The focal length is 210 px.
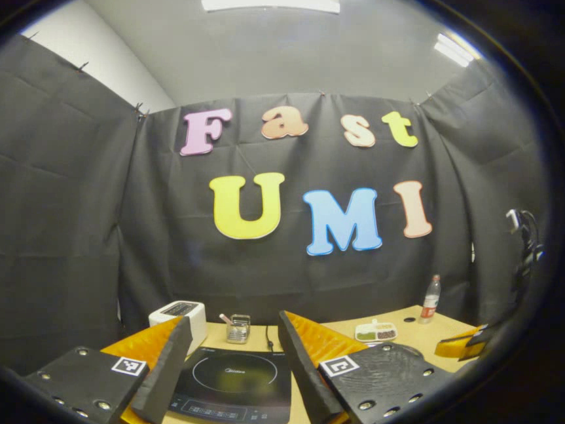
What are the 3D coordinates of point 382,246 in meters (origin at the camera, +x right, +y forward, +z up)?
(0.499, 0.941, -0.184)

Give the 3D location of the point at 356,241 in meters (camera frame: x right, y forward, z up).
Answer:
(0.358, 0.950, -0.155)

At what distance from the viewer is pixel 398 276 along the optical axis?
897mm

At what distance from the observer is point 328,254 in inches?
36.87

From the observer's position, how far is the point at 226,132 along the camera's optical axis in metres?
1.099

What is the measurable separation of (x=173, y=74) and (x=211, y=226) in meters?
2.556

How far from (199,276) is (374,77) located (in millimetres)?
2986

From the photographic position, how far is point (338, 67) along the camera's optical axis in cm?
191.2

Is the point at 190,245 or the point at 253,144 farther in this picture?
the point at 253,144

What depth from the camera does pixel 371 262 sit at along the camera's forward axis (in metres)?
0.923

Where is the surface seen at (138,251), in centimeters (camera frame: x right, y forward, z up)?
(-72.3, 86.6, -23.6)

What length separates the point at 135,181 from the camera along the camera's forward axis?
94.8 cm

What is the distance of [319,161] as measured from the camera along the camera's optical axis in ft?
3.436

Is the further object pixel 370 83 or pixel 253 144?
pixel 370 83

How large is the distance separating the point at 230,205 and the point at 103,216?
0.656 m

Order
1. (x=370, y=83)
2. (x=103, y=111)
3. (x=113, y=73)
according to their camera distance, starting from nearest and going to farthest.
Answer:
(x=103, y=111) < (x=113, y=73) < (x=370, y=83)

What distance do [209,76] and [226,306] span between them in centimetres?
287.1

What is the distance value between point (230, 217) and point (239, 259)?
226mm

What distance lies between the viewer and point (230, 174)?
101.8cm

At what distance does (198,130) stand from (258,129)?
36.6 cm

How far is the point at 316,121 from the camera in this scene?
3.680 ft

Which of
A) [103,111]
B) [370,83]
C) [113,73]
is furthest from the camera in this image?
[370,83]

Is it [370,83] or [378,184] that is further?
[370,83]
